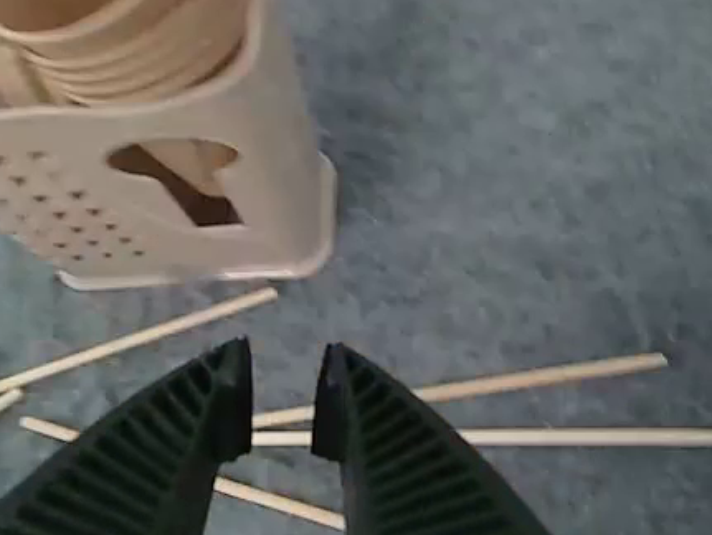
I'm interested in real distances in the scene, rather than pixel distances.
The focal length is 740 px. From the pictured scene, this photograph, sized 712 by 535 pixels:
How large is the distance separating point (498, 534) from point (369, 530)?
0.015m

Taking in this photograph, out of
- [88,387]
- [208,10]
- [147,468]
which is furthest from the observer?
[88,387]

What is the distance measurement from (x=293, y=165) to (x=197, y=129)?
6.0 centimetres

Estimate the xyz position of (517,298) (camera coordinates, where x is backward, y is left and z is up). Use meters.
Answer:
(-0.338, -0.072, -0.013)

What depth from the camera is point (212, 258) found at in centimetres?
34.7

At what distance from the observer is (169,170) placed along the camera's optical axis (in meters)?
0.283

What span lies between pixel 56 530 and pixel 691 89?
0.357m

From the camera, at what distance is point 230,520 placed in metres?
0.321

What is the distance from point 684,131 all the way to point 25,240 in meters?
0.302

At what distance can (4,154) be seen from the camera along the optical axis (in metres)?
0.241

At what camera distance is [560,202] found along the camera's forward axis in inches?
13.82

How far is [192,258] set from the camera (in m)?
0.346

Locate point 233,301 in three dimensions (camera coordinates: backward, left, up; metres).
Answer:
(-0.355, 0.059, -0.016)

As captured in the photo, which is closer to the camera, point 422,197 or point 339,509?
point 339,509

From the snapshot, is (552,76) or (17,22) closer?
(17,22)

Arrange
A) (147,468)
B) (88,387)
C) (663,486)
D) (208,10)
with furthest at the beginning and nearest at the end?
(88,387), (663,486), (208,10), (147,468)

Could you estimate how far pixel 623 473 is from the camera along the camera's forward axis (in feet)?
1.001

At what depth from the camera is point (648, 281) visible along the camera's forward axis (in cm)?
33.1

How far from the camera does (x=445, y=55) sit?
394 millimetres

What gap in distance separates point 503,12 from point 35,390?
0.308 m

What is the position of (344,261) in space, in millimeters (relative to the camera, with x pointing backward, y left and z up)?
(-357, 6, 3)

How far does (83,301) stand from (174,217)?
4.18 inches
